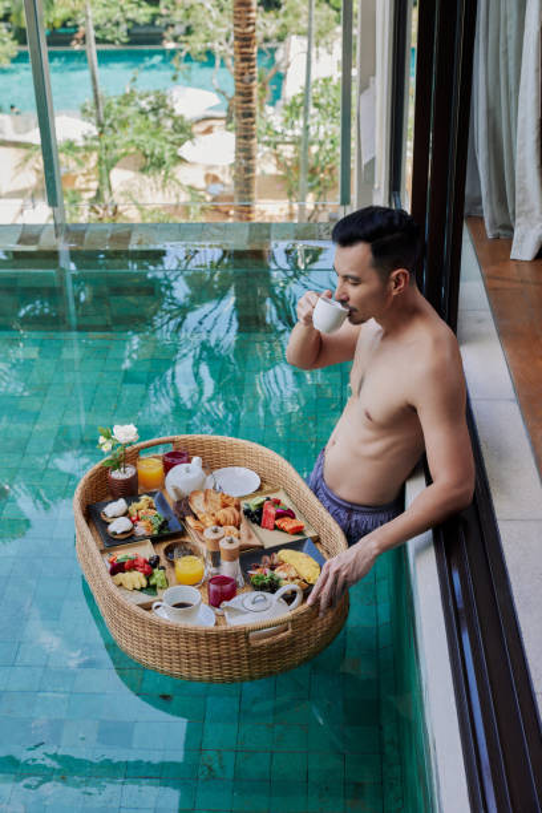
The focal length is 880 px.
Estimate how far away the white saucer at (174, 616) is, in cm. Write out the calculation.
Opposite edges: (154, 614), (215, 614)
True size ≈ 17.4 cm
Apparent size = 215 − 154 = 61 px
Distance from the camera = focal length × true size / apparent size = 880 × 17.4 / 61 = 251.0 cm
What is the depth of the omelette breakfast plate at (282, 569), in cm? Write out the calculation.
Opposite edges: (239, 561), (324, 561)
True size ≈ 26.1 cm
Apparent size = 324 − 239 = 85 px
Distance from the camera = focal length × true size / apparent size = 880 × 26.1 / 85 = 270.2 cm
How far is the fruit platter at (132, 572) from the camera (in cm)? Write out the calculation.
Opposite edges: (124, 546), (149, 603)
True size ≈ 19.1 cm
Apparent size = √((149 − 124)² + (603 − 546)²) = 62 px
Distance from the camera = focal length × true size / apparent size = 880 × 19.1 / 62 = 271.1 cm
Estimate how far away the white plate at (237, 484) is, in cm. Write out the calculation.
Opposite edges: (211, 473), (259, 489)
True size ≈ 18.1 cm
Apparent size = √((259 − 211)² + (489 − 473)²) = 51 px
Distance from the camera = focal length × true size / apparent size = 880 × 18.1 / 51 = 312.3 cm
